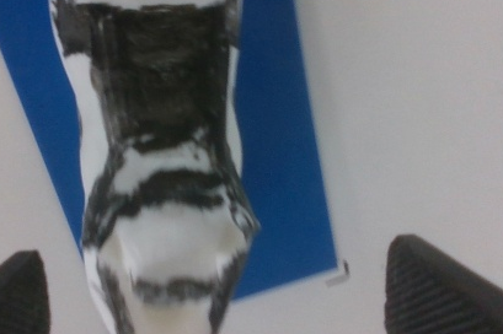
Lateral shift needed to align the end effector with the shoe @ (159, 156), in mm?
left 17
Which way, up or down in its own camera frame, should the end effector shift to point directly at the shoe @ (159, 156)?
up
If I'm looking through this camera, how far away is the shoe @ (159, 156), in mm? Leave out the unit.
144
